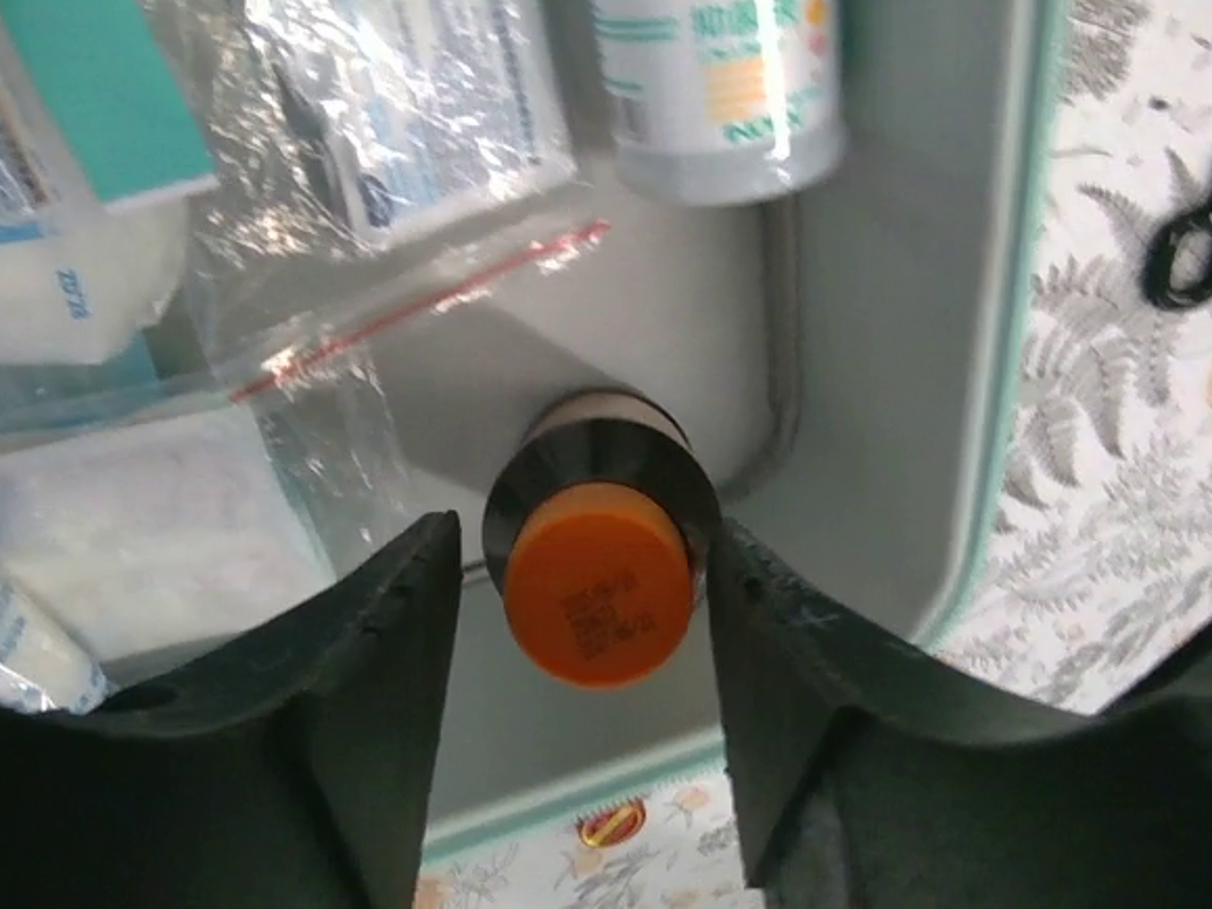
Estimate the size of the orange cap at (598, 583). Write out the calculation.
Physical span ≈ 3.1 cm
Opposite edges: (598, 483), (598, 686)
Span in pixels = 686 - 483 = 203 px
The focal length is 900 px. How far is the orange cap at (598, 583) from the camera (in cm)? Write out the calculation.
Distance = focal length × physical span / span in pixels = 900 × 3.1 / 203 = 13.7 cm
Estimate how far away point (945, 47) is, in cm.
14.1
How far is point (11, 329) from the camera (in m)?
0.149
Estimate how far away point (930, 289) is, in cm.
16.7
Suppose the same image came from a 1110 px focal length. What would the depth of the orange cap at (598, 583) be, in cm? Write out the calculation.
Distance = focal length × physical span / span in pixels = 1110 × 3.1 / 203 = 17.0 cm
